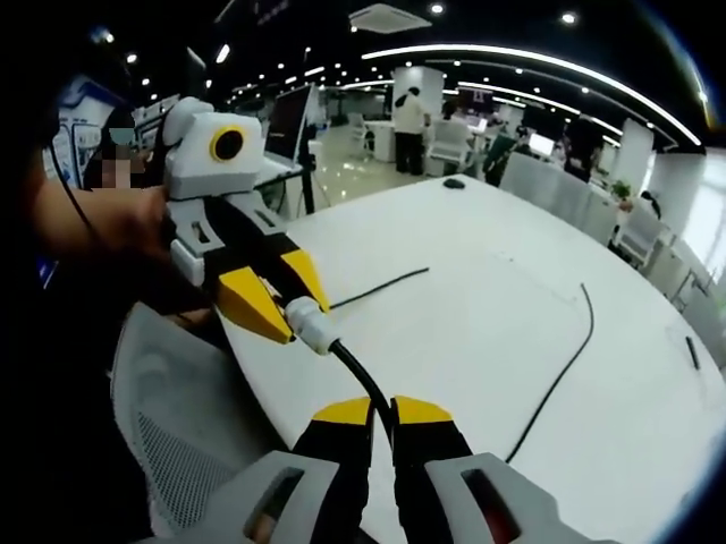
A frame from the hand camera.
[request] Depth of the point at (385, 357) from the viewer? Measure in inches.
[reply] 13
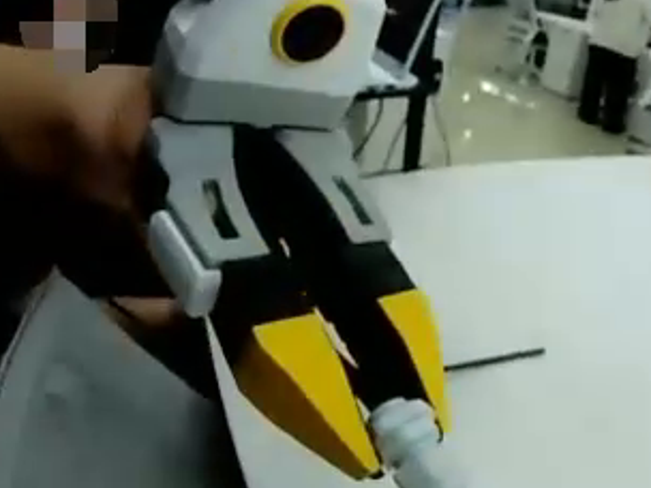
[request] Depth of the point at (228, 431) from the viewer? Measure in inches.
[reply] 15
